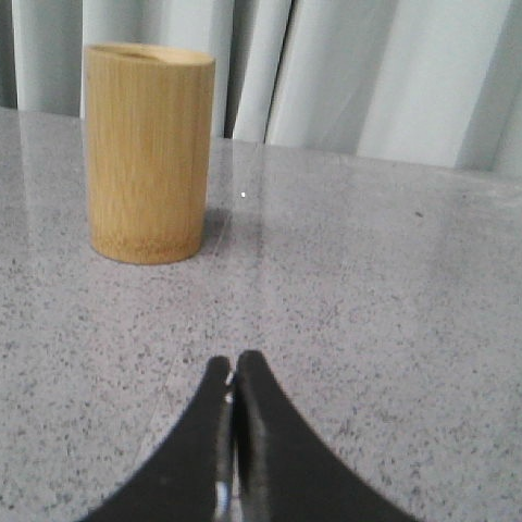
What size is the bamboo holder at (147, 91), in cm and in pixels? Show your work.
Real size ≈ 14.6 cm
Opposite edges: (149, 46), (149, 263)
Size in pixels = 263 − 46 = 217 px
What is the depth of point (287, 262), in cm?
37.5
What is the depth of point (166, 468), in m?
0.072
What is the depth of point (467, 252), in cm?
42.3
